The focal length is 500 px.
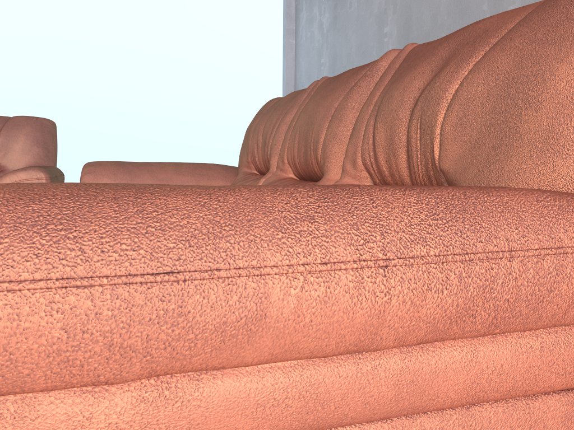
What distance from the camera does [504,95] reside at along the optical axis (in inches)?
28.9

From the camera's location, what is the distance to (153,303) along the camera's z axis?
335 mm

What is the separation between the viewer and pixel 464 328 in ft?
1.44

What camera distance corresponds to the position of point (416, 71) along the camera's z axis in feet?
3.34

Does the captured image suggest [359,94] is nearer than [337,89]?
Yes

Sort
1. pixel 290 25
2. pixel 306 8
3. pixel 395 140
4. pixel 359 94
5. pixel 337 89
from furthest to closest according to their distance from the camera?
pixel 290 25 → pixel 306 8 → pixel 337 89 → pixel 359 94 → pixel 395 140

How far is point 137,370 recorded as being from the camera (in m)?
0.35

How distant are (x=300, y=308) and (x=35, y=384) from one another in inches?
7.4

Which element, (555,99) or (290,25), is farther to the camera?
(290,25)

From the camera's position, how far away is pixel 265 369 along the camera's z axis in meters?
0.40

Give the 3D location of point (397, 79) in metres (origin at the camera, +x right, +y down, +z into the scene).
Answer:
(0.24, -0.30, 1.08)

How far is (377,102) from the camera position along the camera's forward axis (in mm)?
1129

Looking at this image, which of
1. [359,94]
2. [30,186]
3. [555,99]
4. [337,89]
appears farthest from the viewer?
[337,89]

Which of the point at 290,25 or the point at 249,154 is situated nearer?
the point at 249,154

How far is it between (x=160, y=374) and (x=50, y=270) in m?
0.11

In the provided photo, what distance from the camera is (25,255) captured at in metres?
0.32

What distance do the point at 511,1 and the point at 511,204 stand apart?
6.55 feet

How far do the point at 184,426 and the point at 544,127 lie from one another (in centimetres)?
58

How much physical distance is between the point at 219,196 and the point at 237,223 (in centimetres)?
3

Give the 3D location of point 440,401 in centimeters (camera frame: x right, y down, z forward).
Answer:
(14, 17, 46)

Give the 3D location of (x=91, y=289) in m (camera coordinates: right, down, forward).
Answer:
(-0.13, 0.05, 0.32)

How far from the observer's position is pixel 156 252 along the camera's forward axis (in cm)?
34

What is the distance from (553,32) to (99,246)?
0.68 metres
